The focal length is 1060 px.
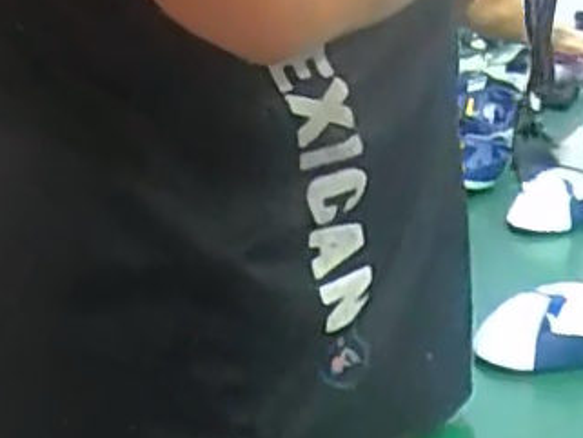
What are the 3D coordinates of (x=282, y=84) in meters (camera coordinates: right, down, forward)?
(-0.004, -0.069, 0.552)

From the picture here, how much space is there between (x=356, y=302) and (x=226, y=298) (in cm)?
7.7

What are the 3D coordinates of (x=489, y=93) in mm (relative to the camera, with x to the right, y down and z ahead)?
(293, -186, 1556)

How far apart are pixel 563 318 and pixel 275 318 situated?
0.283 metres

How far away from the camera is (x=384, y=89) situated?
659 millimetres

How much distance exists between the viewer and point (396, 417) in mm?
635

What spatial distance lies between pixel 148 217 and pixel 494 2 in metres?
1.143

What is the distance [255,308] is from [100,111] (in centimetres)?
12.7

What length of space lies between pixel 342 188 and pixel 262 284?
0.066 m

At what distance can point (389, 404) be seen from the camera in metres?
0.632

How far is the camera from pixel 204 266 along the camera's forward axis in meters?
0.558

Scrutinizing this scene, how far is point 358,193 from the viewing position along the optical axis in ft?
1.908

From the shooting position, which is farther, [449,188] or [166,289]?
[449,188]

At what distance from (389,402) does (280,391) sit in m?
0.090

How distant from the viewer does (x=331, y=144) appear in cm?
55.7

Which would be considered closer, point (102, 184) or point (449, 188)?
point (102, 184)

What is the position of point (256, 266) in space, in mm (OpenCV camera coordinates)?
(-18, 25, 565)

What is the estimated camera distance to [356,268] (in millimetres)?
583

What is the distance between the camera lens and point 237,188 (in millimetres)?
554

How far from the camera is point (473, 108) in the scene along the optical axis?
4.934 feet
